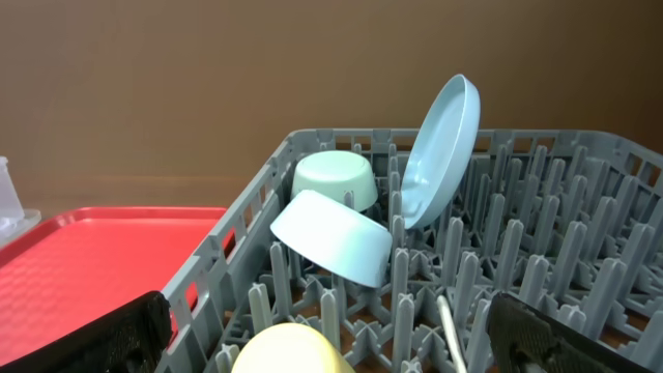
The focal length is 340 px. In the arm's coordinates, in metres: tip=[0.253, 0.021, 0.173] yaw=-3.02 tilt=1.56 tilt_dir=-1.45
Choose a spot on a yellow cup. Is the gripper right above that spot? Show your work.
Yellow cup: pixel (288, 348)
Going straight down, the gripper lands: below the picture
Error right in the picture ~ -0.024 m
Error up in the picture ~ 0.050 m
Picture right, in the arm's axes = (cos(yaw), sin(yaw)) = (cos(-3.02), sin(-3.02)) = (-0.993, -0.121)
Picture up, in the arm's axes = (-sin(yaw), cos(yaw)) = (0.121, -0.993)
Move = error right * picture right + error up * picture up = -0.024 * (-0.993, -0.121) + 0.050 * (0.121, -0.993) = (0.030, -0.047) m
New position = tip + move = (0.253, 0.021) + (0.030, -0.047) = (0.283, -0.026) m
Distance to move = sqrt(0.030**2 + (-0.047)**2) = 0.056 m
Lined up (within 0.02 m)? 0.056 >= 0.02, so no
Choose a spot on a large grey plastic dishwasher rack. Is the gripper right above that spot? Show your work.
Large grey plastic dishwasher rack: pixel (546, 233)
Going straight down, the gripper lands: below the picture
Error right in the picture ~ 0.224 m
Error up in the picture ~ 0.229 m
Picture right, in the arm's axes = (cos(yaw), sin(yaw)) = (cos(-3.02), sin(-3.02)) = (-0.993, -0.121)
Picture up, in the arm's axes = (-sin(yaw), cos(yaw)) = (0.121, -0.993)
Move = error right * picture right + error up * picture up = 0.224 * (-0.993, -0.121) + 0.229 * (0.121, -0.993) = (-0.195, -0.255) m
New position = tip + move = (0.253, 0.021) + (-0.195, -0.255) = (0.058, -0.234) m
Distance to move = sqrt((-0.195)**2 + (-0.255)**2) = 0.321 m
Lined up (within 0.02 m)? 0.321 >= 0.02, so no
